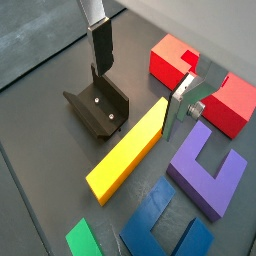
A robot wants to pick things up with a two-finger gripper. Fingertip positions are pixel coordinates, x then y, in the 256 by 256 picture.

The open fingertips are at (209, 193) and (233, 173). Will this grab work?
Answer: No

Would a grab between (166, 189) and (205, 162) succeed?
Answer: Yes

